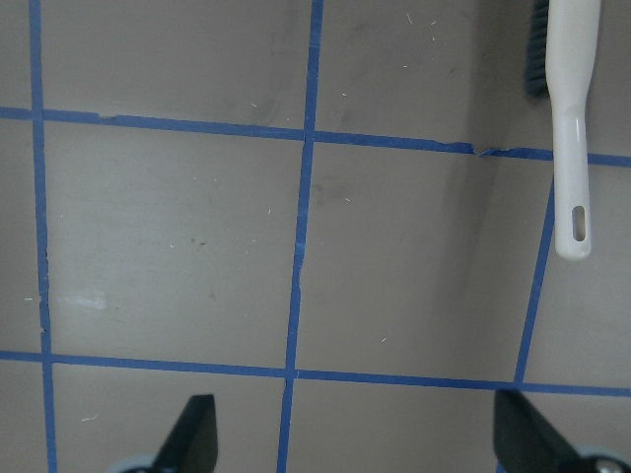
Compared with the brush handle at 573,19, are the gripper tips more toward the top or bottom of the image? bottom
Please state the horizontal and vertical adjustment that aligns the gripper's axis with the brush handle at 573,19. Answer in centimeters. 18.4 to the right, 20.6 up
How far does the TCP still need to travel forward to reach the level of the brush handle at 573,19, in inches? 8.5
